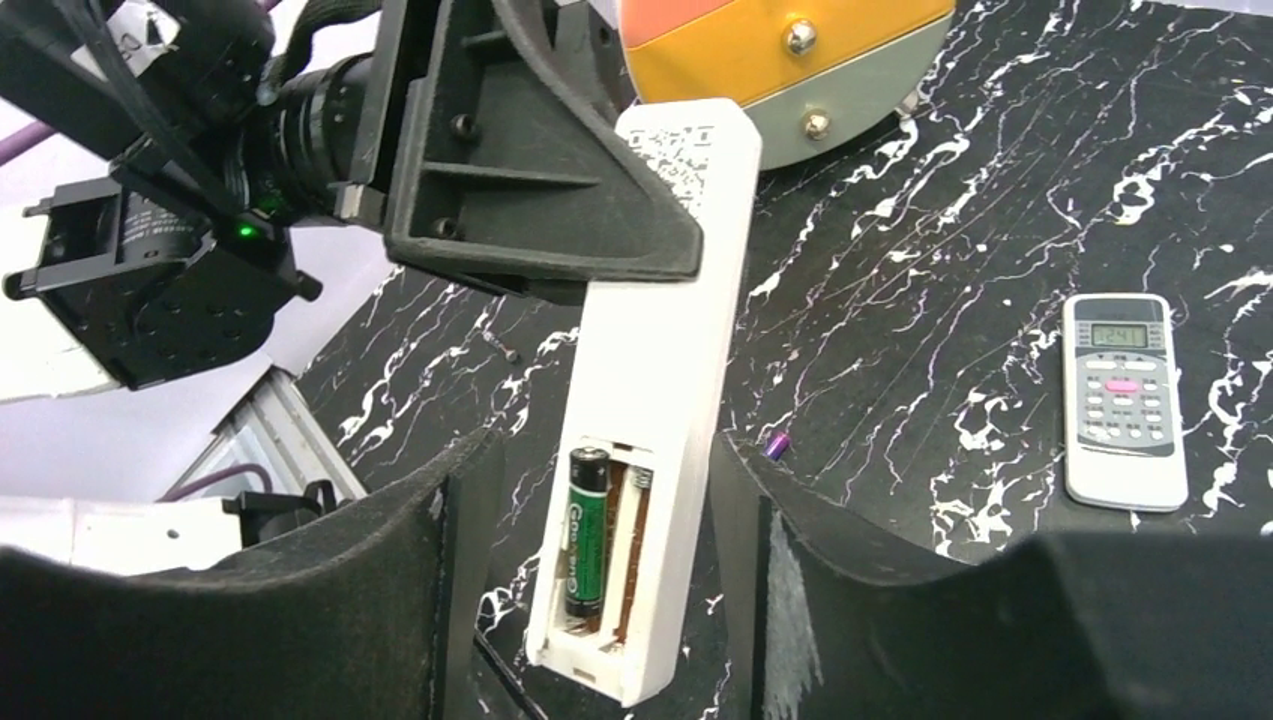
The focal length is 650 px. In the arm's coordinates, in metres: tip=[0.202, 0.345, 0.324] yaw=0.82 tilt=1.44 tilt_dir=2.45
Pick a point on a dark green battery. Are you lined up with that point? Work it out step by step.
Dark green battery: at (586, 525)
Going straight down, the gripper lands at: (624, 462)
Offset right in the image ≈ -0.012 m
Offset up in the image ≈ -0.012 m
Image right, in the arm's axes = (cos(yaw), sin(yaw)) = (cos(0.82), sin(0.82)) = (0.682, 0.731)
Image up, in the arm's axes = (-sin(yaw), cos(yaw)) = (-0.731, 0.682)
Move = offset right × image right + offset up × image up = -0.012 × (0.682, 0.731) + (-0.012) × (-0.731, 0.682) = (0.001, -0.017) m
Goal = tip + move = (0.202, 0.345) + (0.001, -0.017) = (0.203, 0.328) m
Length of the move = √(0.001² + (-0.017)²) = 0.017 m
Lined up (within 0.02 m)? 0.017 < 0.02, so yes
